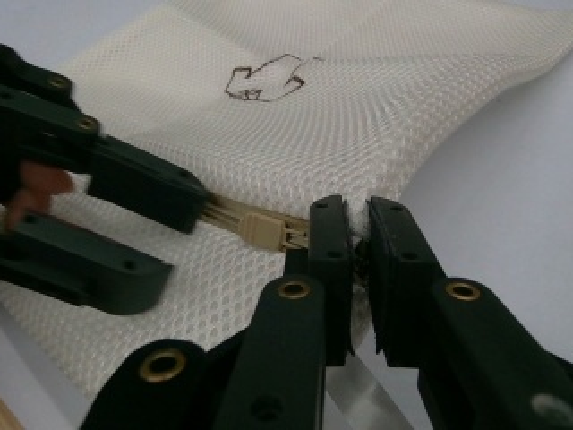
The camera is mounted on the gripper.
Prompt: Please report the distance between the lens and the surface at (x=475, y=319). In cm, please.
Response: 6.0cm from the camera.

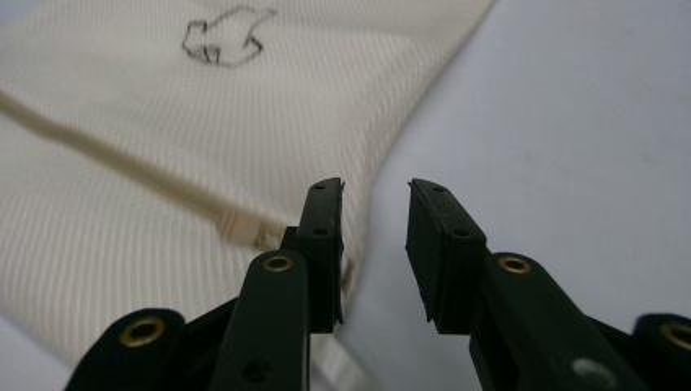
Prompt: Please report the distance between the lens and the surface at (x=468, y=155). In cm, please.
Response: 18.0cm from the camera.

